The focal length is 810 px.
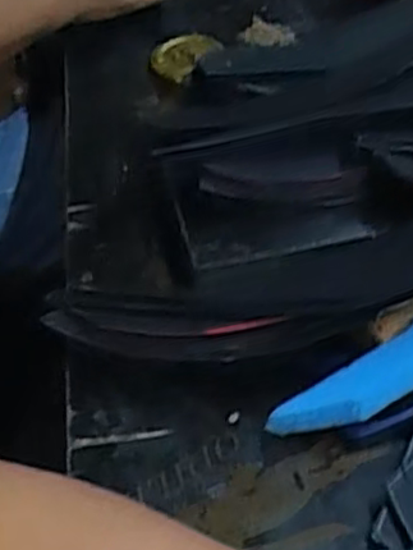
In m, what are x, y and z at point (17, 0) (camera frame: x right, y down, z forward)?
(-0.129, -0.186, 0.593)

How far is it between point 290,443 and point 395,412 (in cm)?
5.3

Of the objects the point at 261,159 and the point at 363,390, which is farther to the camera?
the point at 261,159

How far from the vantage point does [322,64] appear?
1.887 ft

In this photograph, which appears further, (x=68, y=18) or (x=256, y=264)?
(x=68, y=18)

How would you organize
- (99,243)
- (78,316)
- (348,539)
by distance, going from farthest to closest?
1. (99,243)
2. (78,316)
3. (348,539)

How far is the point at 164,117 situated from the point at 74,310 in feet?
0.589

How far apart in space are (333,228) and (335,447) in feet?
0.442

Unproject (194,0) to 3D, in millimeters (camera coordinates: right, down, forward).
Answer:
(-9, -220, 694)

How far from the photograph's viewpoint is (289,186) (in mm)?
476

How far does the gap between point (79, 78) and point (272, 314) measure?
0.331 meters

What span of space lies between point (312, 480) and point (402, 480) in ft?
0.141

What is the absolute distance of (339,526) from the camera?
35.8 cm

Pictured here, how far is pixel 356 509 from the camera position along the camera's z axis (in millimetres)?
362

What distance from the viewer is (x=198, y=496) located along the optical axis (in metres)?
0.377

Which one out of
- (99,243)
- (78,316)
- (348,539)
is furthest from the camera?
(99,243)

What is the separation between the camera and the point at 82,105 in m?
0.650

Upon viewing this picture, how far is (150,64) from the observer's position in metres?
0.624

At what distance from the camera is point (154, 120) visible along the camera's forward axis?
22.39 inches

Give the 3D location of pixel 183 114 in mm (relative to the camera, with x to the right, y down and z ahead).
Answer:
(-15, -105, 561)

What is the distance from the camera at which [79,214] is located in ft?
1.734

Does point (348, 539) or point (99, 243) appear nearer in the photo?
point (348, 539)

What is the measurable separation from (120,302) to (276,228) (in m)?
0.098
